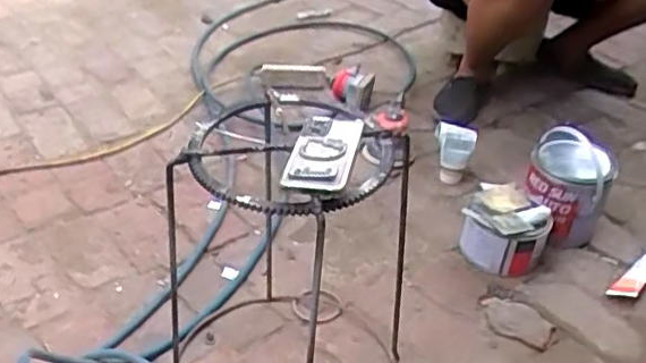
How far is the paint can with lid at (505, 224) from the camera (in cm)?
134.3
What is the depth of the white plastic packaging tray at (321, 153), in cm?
80.7
